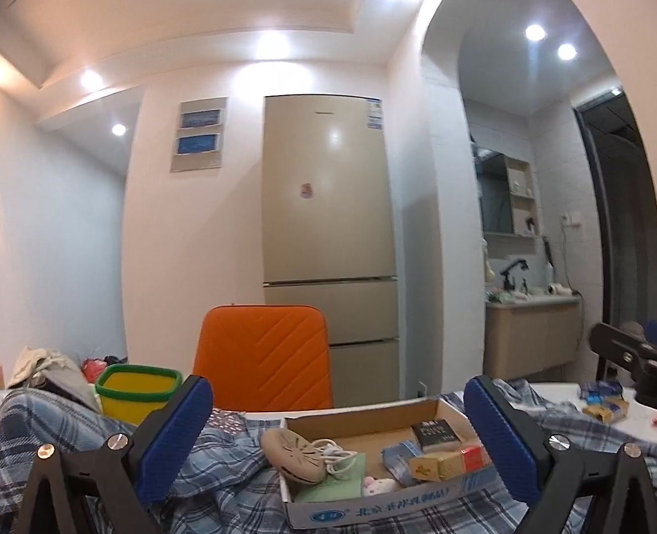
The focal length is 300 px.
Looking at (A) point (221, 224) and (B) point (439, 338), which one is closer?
(B) point (439, 338)

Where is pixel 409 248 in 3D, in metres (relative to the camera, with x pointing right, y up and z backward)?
(0.461, 0.111, -1.681)

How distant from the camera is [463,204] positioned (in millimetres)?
1335

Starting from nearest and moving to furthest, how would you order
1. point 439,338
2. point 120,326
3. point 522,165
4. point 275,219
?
point 275,219 < point 439,338 < point 522,165 < point 120,326

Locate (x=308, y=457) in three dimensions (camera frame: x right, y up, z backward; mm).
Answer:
(-24, -204, -279)

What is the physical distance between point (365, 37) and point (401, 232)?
1312mm

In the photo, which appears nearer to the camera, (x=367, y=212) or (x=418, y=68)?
(x=367, y=212)

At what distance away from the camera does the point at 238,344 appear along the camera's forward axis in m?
0.711

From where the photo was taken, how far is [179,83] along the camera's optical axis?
1613 mm

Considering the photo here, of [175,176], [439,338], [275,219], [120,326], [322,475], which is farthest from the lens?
[120,326]

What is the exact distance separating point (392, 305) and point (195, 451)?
99.5 cm

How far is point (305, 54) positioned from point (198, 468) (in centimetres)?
219.3

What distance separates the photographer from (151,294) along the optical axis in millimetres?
1530

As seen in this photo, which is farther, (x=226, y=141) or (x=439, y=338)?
(x=226, y=141)

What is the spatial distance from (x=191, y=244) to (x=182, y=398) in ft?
5.462

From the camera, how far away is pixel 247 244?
1.622 meters

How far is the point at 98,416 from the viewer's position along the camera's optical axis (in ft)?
0.602

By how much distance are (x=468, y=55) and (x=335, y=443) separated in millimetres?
2146

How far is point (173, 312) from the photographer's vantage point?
1545mm

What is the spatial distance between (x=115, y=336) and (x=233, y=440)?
11.012ft

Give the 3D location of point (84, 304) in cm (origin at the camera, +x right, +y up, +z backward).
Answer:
(-251.3, -31.9, -233.9)

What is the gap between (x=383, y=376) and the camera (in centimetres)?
115.6

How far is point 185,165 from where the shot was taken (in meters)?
1.594
